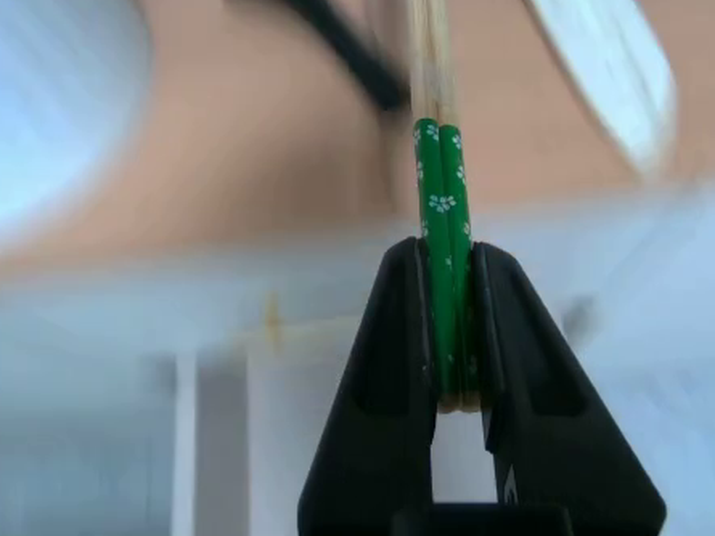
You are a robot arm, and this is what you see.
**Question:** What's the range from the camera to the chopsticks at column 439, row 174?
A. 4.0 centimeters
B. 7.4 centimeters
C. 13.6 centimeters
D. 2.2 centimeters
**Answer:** C

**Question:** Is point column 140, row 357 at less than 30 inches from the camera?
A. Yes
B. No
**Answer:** A

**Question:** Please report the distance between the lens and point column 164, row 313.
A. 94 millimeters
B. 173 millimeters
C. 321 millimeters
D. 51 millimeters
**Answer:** C

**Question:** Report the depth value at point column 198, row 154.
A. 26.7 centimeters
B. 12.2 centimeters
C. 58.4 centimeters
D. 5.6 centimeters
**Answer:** A

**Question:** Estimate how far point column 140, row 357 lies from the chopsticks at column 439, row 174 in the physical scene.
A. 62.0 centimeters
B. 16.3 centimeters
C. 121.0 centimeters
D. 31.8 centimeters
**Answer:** D

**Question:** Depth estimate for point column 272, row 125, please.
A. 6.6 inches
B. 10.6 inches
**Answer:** B

